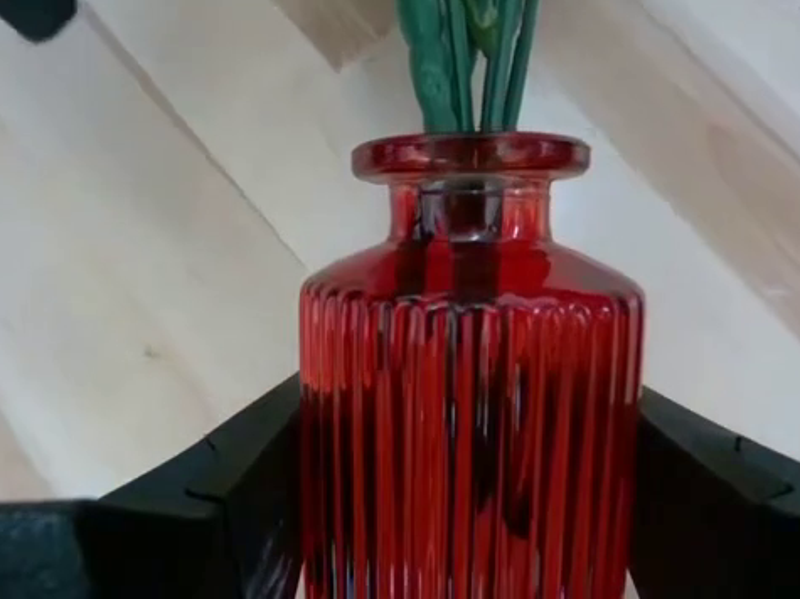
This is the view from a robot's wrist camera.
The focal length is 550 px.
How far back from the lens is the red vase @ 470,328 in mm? 66
